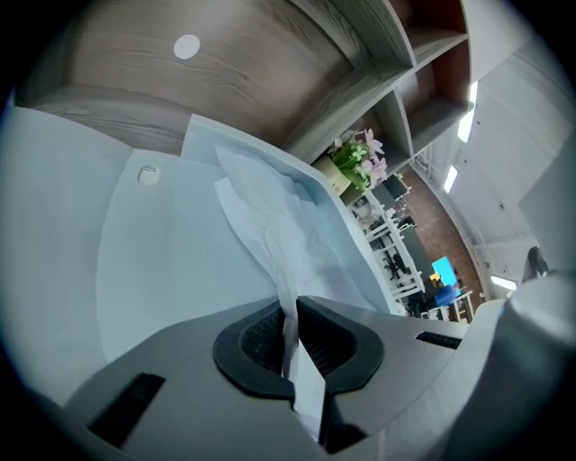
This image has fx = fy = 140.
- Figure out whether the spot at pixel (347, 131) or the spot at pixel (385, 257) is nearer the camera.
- The spot at pixel (347, 131)
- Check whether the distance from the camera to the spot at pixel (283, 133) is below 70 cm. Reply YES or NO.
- YES
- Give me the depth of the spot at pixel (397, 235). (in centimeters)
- Around 181.6 cm
